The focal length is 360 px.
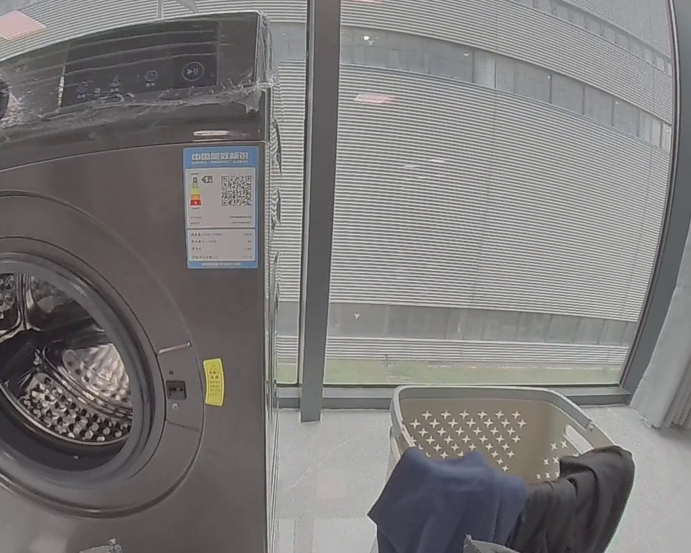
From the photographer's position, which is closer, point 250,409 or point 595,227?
point 250,409

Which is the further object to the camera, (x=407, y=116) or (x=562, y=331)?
(x=562, y=331)

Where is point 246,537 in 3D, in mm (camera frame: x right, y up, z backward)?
(-130, -355, -402)

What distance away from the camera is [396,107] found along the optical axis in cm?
109.8

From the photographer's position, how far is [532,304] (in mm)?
1312

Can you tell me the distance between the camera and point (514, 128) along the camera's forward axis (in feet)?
3.841

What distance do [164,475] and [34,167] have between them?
38.4 centimetres

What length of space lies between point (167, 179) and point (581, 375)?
5.629 ft

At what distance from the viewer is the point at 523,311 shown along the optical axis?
1313mm

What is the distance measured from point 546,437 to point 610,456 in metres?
0.230

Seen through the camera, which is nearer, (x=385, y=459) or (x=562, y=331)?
(x=385, y=459)

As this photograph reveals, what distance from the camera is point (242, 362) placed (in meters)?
0.350

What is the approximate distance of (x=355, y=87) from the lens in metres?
1.066

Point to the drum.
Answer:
[49, 370]

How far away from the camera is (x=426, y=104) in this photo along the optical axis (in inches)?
43.72

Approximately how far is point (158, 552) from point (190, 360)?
0.344 meters

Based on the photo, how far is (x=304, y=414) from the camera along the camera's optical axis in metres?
1.077

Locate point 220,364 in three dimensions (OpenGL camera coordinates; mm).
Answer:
(-126, -87, -346)
